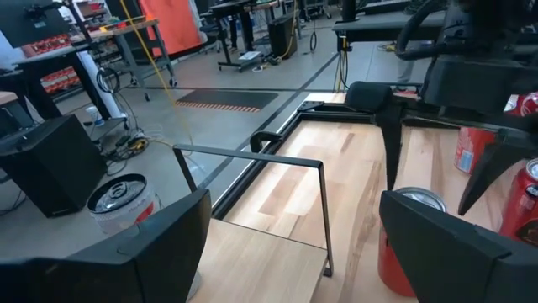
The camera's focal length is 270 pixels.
**In the photo, does the white can at x=123, y=201 appear to the left of the hand? True or false?**
true

**In the photo, does the red can at x=392, y=277 appear to the left of the hand? True or false?**
false

**Please estimate how far the white can at x=123, y=201 lies ahead of the gripper tips along its pointing axis. In meters, please.**
0.116 m

**From the fingertips, how far forward (along the gripper axis) is the red can at x=392, y=277 in meters?**
0.145 m

**How should the TCP move vertically in its camera image, up or down, to point straight at the white can at x=123, y=201?**
down

**In the tool frame, what's the up-or-down component of the offset to the red can at x=392, y=277 from the tool axis in meters?**
down 0.181 m

